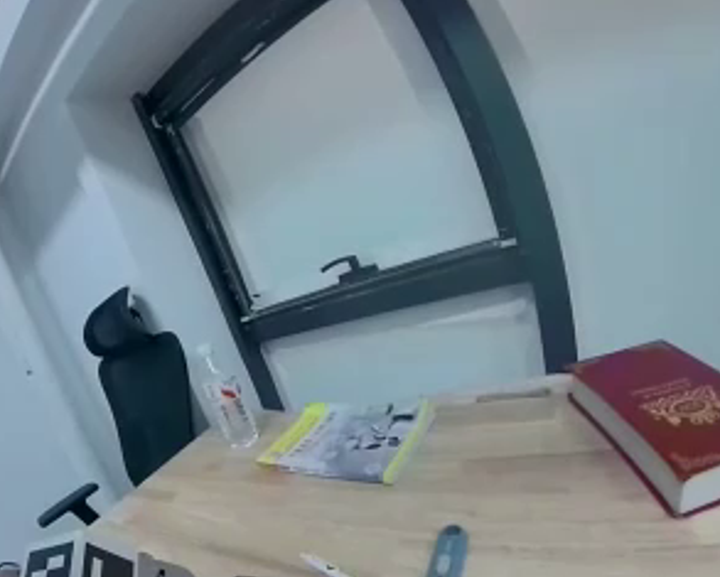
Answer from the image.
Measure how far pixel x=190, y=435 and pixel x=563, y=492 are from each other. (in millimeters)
867 mm.
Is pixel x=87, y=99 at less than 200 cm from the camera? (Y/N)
Y.
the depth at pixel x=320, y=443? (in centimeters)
59.7 cm.
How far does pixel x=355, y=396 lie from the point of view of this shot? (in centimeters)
121.9 cm.
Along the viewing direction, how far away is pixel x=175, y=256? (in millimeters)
1117 mm.
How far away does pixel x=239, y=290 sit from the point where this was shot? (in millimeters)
1241 mm.
